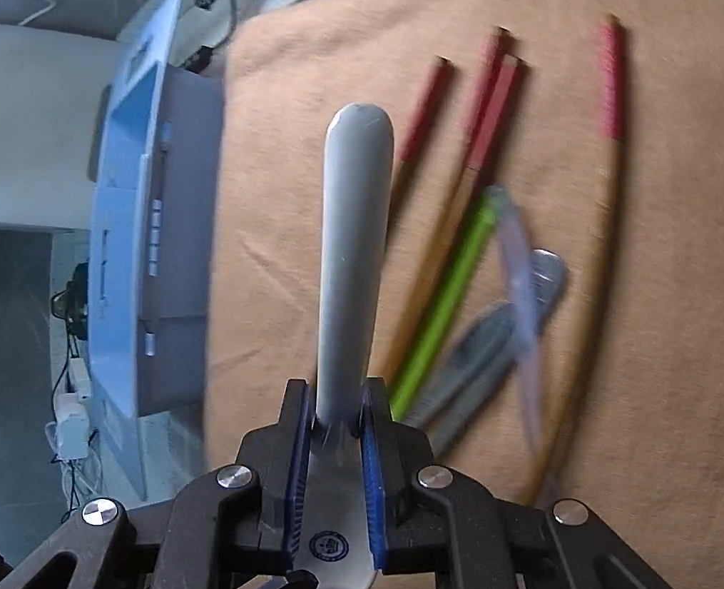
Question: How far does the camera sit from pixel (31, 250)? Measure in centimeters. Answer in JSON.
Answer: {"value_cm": 66.7}

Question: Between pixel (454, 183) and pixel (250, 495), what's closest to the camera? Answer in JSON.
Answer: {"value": "pixel (250, 495)"}

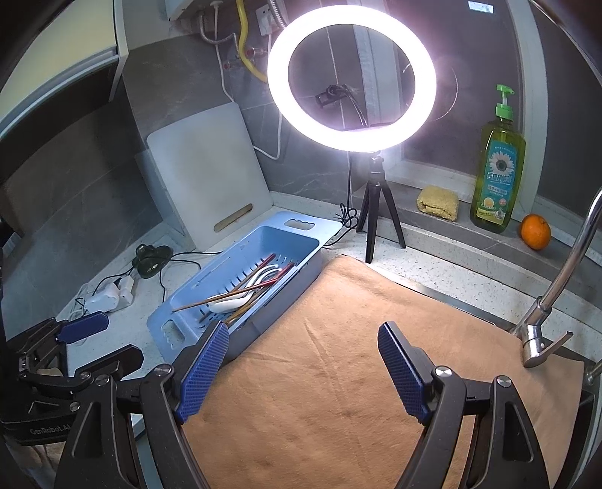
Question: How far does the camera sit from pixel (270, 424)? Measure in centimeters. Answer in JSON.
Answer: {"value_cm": 23.1}

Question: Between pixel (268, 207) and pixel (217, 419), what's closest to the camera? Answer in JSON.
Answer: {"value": "pixel (217, 419)"}

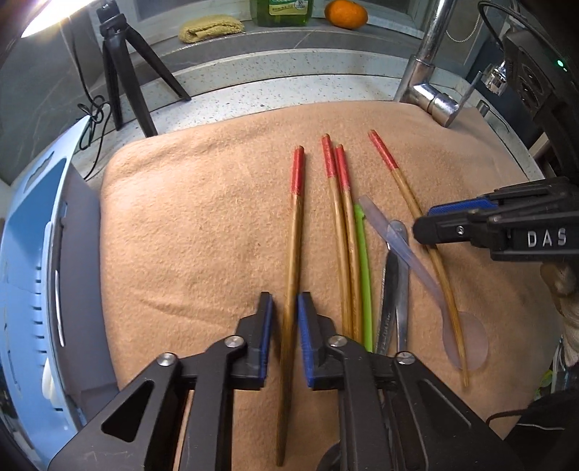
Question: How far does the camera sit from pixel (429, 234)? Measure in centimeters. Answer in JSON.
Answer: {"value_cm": 11.7}

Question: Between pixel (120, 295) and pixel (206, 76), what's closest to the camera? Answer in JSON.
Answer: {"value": "pixel (120, 295)"}

